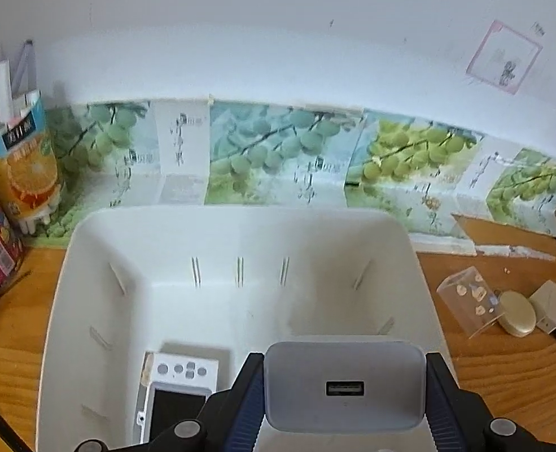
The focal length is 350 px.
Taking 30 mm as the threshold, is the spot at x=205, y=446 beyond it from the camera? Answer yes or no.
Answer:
Yes
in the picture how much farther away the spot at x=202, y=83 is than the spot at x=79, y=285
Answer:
About 100 mm.
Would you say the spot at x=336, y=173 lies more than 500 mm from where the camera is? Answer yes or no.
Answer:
No
